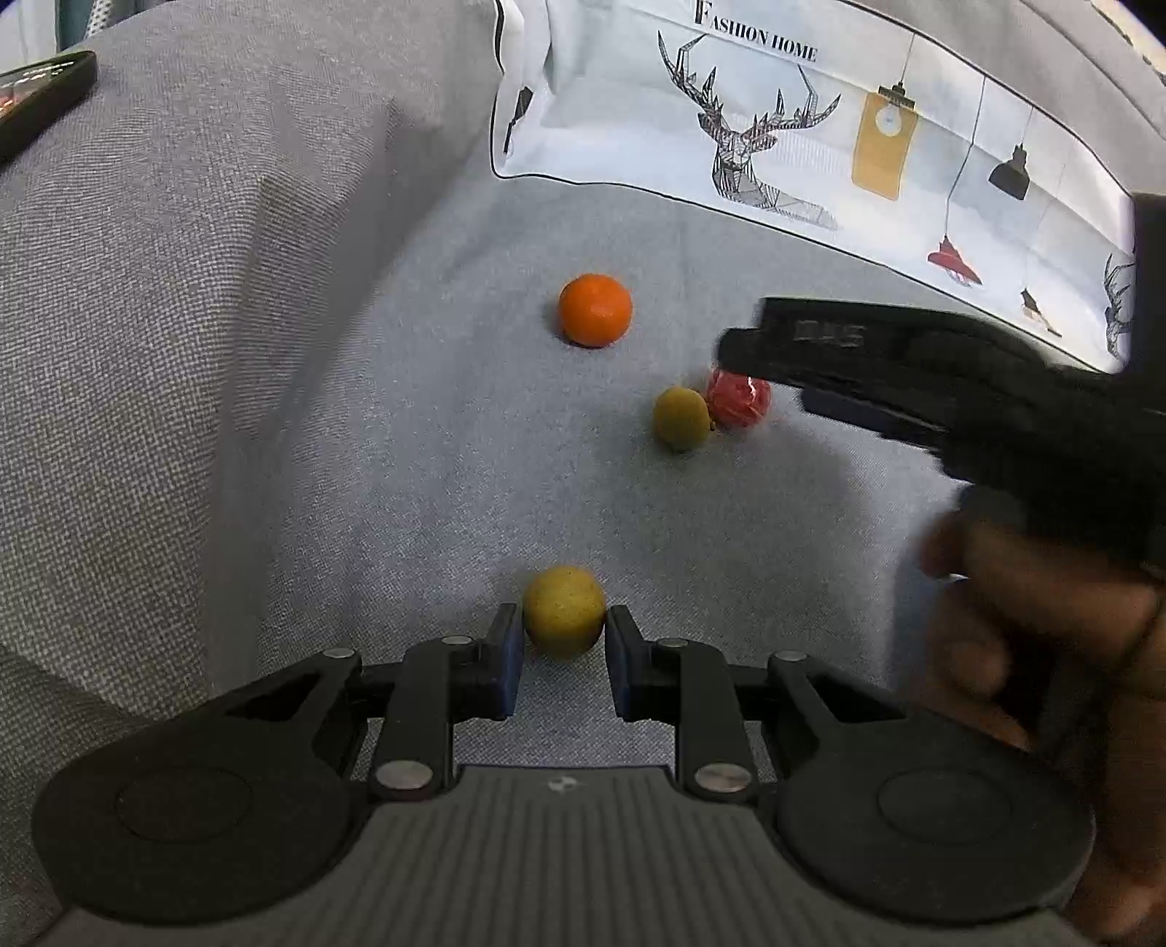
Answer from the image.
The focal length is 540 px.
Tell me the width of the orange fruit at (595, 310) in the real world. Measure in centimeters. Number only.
3.6
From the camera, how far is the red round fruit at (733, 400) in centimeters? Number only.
23.9
